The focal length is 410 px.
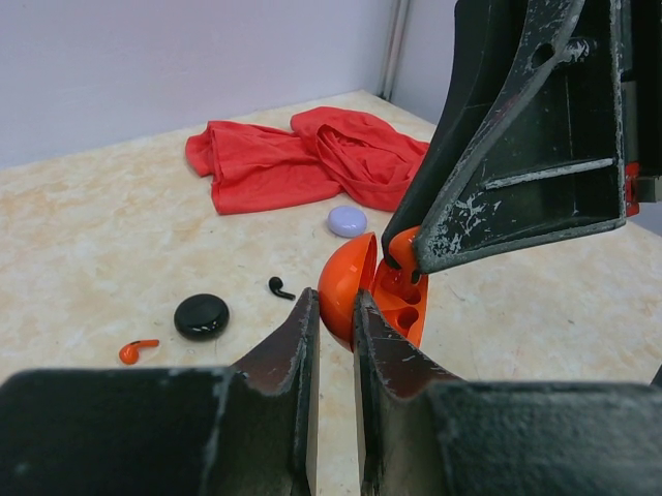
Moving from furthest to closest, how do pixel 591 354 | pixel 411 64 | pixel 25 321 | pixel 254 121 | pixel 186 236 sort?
pixel 411 64 → pixel 254 121 → pixel 186 236 → pixel 591 354 → pixel 25 321

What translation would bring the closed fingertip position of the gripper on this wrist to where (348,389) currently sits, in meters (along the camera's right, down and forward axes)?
(0.009, 0.102, 0.198)

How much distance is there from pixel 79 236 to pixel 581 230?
0.490 m

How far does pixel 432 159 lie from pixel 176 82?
1.964 ft

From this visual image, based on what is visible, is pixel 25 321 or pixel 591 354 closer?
pixel 25 321

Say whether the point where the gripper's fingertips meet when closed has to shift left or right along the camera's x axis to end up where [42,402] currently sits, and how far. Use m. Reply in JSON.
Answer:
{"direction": "left", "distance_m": 0.025}

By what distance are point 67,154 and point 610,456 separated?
2.299ft

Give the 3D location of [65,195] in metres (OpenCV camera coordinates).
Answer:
(-0.341, -0.067, 0.504)

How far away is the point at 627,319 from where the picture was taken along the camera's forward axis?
1.467 feet

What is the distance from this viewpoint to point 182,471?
3.0cm

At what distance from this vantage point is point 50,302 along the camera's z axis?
14.99 inches

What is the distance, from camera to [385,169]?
23.08 inches

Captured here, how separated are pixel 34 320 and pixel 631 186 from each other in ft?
1.470

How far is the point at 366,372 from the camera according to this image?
0.283ft

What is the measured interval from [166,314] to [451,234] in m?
0.330

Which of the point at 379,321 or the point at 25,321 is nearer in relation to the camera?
the point at 379,321

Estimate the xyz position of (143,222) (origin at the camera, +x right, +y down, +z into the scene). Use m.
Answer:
(-0.232, -0.031, 0.482)

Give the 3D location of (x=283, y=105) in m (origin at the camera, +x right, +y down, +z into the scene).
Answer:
(-0.103, -0.280, 0.791)

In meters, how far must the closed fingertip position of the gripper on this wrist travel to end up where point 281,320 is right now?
0.257

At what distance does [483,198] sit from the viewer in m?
0.135

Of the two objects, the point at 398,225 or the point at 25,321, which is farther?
the point at 25,321

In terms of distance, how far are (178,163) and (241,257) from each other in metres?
0.229

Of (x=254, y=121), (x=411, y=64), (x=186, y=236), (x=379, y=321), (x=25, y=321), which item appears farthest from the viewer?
(x=411, y=64)

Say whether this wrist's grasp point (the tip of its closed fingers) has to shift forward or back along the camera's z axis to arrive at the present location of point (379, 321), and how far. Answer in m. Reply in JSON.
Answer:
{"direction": "back", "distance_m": 0.036}

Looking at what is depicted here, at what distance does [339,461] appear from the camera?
0.988 feet

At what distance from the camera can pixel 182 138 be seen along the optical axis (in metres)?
0.647

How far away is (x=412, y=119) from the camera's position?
0.812m
